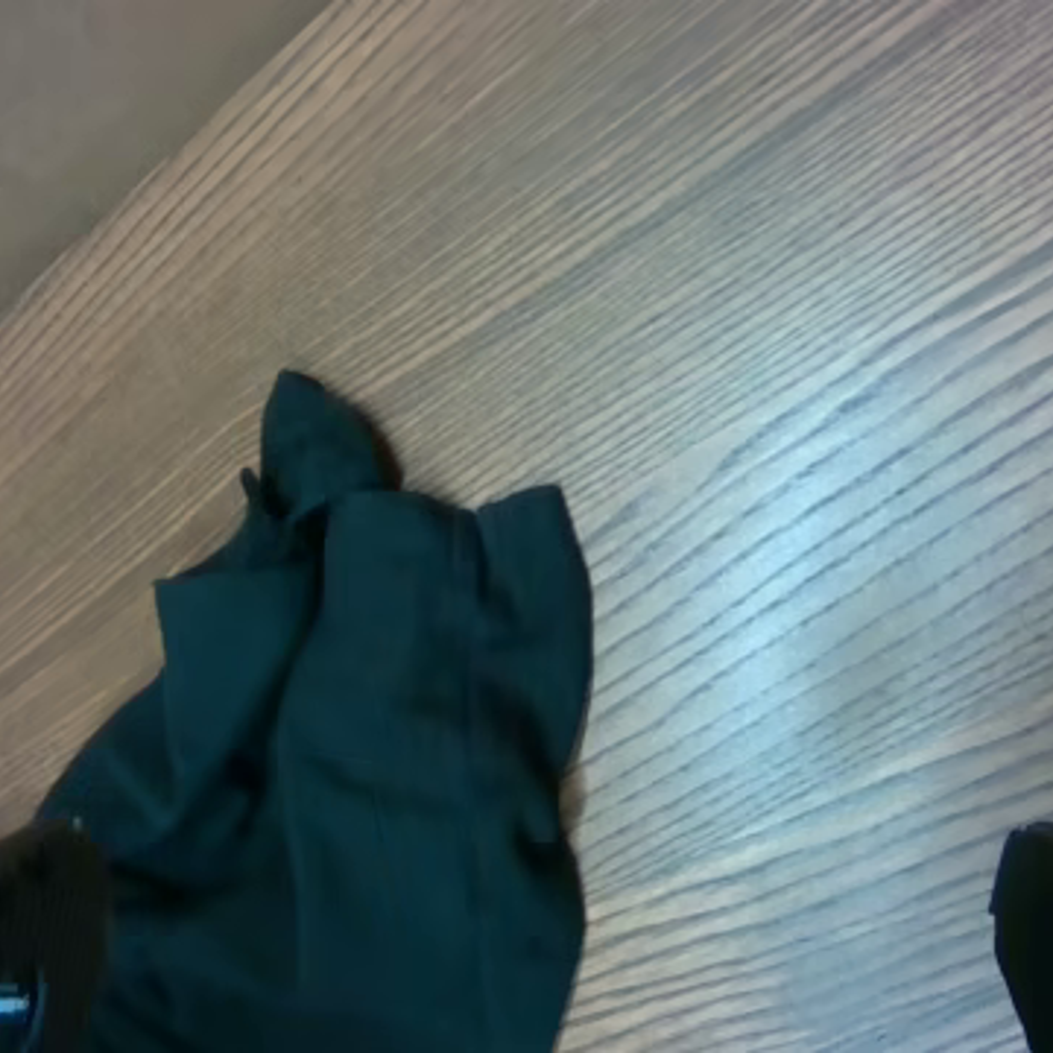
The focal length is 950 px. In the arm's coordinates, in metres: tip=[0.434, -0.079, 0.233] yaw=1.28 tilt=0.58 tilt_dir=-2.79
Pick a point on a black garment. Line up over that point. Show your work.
Black garment: pixel (308, 791)
Where the gripper would land: (815, 647)
Gap right in the image ≈ -0.188 m
Gap up in the image ≈ -0.062 m
Image right, in the arm's axes = (cos(yaw), sin(yaw)) = (cos(1.28), sin(1.28)) = (0.287, 0.958)
Image up, in the arm's axes = (-sin(yaw), cos(yaw)) = (-0.958, 0.287)
Move = gap right × image right + gap up × image up = -0.188 × (0.287, 0.958) + (-0.062) × (-0.958, 0.287) = (0.005, -0.198) m
Goal = tip + move = (0.434, -0.079) + (0.005, -0.198) = (0.439, -0.277) m
Length of the move = √(0.005² + (-0.198)²) = 0.198 m
Lined up already (within 0.02 m)? 0.198 ≥ 0.02, so no
